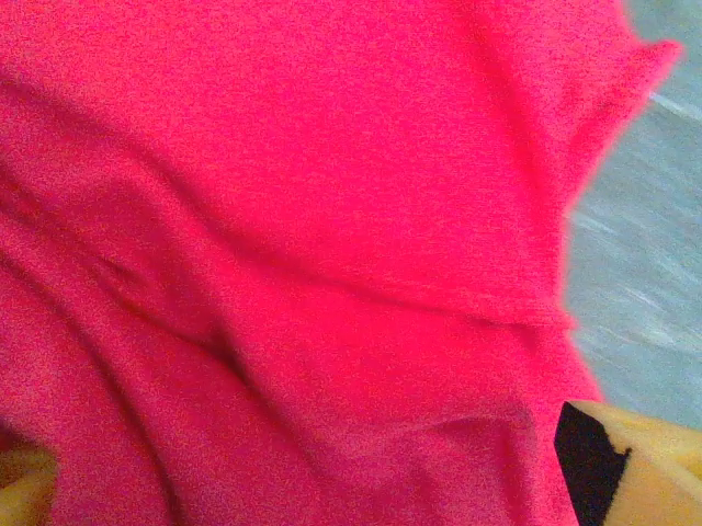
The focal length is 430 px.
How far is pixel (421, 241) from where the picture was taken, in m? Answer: 0.114 m.
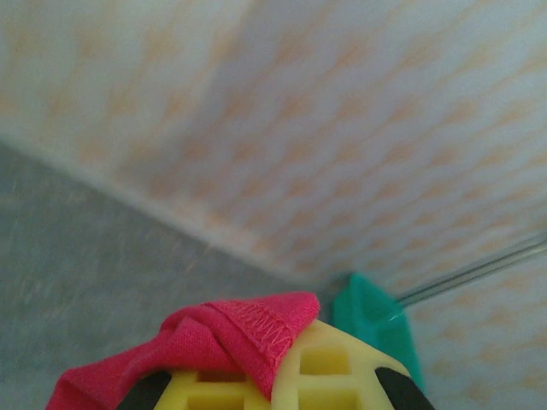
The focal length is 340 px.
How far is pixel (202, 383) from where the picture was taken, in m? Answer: 0.065 m.
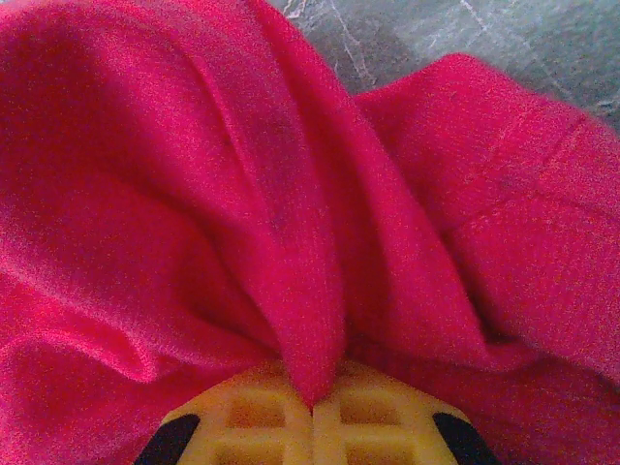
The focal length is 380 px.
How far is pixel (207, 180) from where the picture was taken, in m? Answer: 0.071 m.
